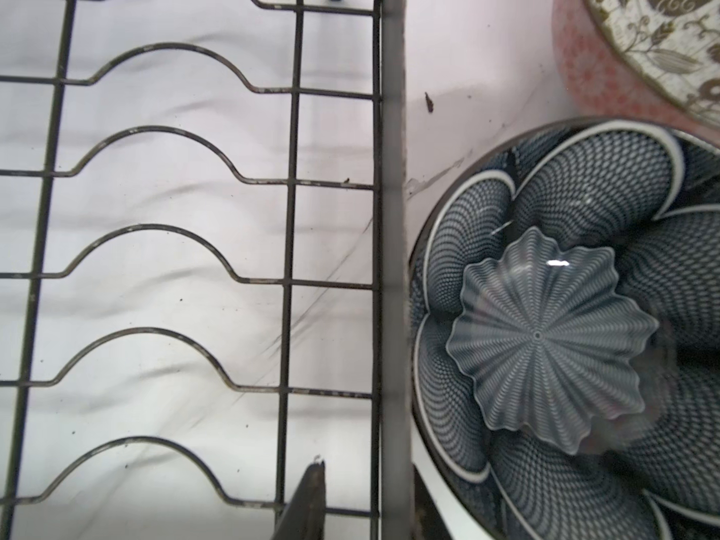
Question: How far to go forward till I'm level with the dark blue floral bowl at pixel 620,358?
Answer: Estimated 3.9 centimeters.

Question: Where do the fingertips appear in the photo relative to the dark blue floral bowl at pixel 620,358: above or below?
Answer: In the photo, the fingertips are below the dark blue floral bowl at pixel 620,358.

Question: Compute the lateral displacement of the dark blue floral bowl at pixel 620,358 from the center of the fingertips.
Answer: Around 9.9 centimeters right.

